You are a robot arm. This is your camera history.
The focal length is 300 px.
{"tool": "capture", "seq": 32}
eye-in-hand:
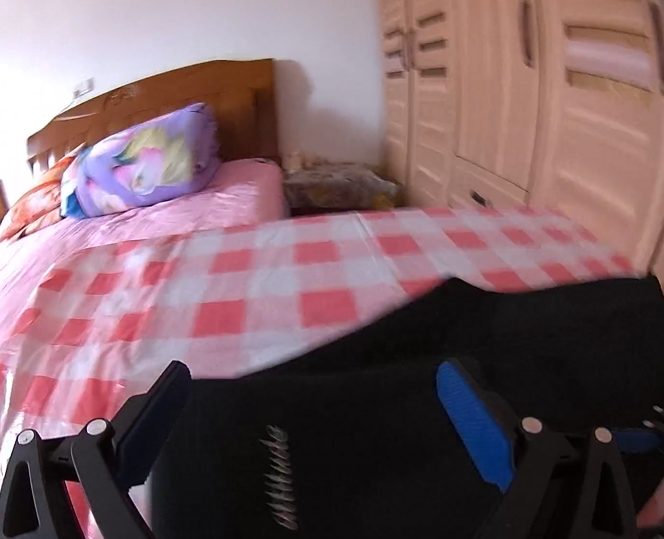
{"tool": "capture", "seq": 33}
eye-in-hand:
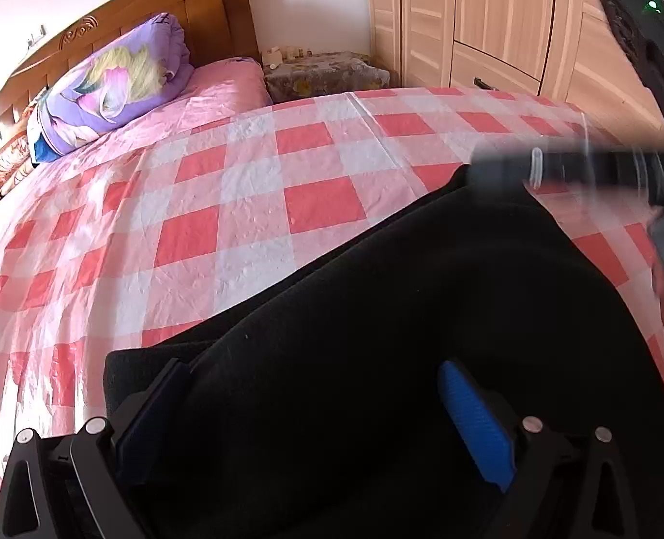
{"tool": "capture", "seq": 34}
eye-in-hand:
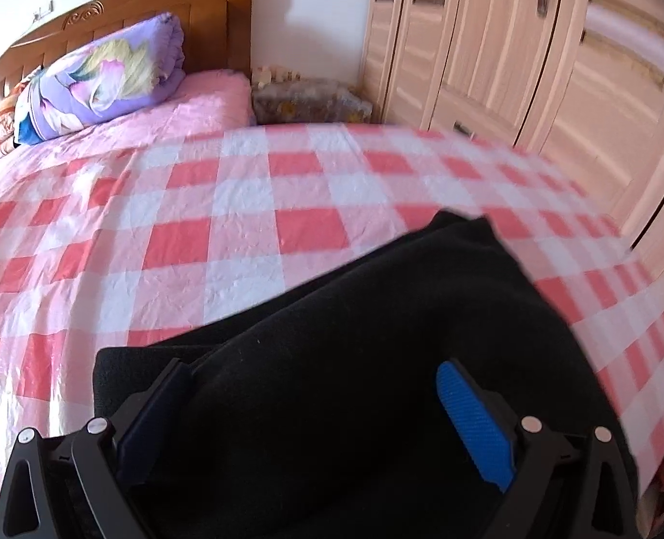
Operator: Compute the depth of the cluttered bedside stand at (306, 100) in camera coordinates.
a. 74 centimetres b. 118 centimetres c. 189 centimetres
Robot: b.
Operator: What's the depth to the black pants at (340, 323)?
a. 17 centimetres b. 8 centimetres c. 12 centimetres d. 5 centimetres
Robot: c.
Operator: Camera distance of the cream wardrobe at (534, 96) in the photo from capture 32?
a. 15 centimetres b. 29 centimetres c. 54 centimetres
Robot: c.
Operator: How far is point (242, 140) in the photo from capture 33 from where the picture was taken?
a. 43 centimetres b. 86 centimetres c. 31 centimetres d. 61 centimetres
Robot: c.
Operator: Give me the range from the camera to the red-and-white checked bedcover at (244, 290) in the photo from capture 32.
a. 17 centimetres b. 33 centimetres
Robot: b.
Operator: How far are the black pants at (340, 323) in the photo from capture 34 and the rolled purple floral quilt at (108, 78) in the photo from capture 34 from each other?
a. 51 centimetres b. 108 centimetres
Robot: b.
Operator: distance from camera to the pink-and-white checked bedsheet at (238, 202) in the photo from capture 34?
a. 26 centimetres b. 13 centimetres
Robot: a.
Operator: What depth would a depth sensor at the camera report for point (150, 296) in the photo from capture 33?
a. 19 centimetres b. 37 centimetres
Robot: a.
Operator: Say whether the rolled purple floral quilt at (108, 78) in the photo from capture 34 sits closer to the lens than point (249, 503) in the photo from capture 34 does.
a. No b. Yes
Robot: a.
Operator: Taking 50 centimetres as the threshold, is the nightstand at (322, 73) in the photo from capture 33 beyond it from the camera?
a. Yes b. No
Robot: a.
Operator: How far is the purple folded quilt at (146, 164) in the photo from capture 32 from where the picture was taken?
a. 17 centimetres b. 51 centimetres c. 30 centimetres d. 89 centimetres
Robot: d.
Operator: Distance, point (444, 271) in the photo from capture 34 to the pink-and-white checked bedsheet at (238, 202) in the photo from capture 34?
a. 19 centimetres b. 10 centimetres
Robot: a.
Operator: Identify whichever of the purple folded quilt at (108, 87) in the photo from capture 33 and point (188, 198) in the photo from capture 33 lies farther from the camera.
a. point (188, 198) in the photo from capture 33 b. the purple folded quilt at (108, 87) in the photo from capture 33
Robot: b.
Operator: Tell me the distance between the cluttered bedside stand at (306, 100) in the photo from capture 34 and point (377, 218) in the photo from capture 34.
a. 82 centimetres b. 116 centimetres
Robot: b.
